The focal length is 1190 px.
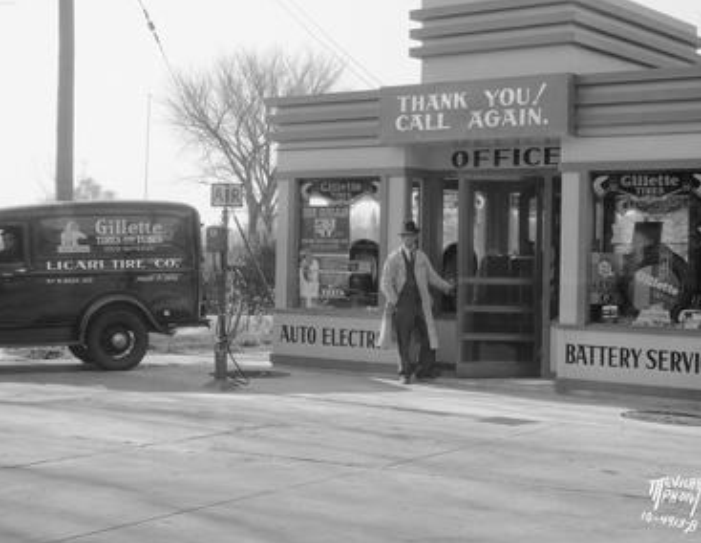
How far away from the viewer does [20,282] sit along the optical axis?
1429 centimetres

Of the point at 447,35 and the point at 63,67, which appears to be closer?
the point at 447,35

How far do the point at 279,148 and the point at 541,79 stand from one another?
386cm

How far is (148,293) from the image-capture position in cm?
1487

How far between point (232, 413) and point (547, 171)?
203 inches

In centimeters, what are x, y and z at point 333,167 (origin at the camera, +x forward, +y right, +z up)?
(1483, -22, 130)

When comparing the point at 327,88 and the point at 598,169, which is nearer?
the point at 598,169

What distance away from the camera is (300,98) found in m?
14.8

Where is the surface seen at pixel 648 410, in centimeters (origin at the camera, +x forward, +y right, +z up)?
(1185, 293, -136)

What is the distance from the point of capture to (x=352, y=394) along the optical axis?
12.5 meters

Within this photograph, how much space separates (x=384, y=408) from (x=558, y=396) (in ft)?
7.24

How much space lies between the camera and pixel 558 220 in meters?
14.2

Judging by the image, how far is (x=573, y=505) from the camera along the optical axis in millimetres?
7303

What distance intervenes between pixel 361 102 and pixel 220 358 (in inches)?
148

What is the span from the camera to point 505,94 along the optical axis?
13133 millimetres

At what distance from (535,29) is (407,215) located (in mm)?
2629

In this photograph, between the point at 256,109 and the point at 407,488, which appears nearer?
the point at 407,488

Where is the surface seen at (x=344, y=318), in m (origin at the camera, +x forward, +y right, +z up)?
(14.69, -0.07, -0.58)

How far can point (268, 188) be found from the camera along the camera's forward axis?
51129mm

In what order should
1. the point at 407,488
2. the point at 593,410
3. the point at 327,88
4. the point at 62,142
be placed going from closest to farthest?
the point at 407,488
the point at 593,410
the point at 62,142
the point at 327,88

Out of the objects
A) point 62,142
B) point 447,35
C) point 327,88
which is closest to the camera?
point 447,35

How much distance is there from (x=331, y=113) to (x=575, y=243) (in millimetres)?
3756

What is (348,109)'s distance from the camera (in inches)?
578
